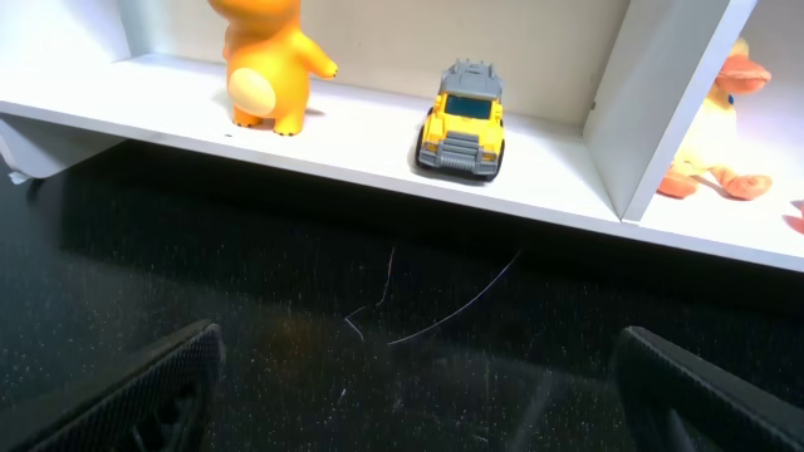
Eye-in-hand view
- In this image, is the yellow toy truck narrower than 3 inches? (Y/N)
- Y
- How far into the scene is the yellow toy truck, counting from the camera? Round it. Spell it out.
- eleven inches
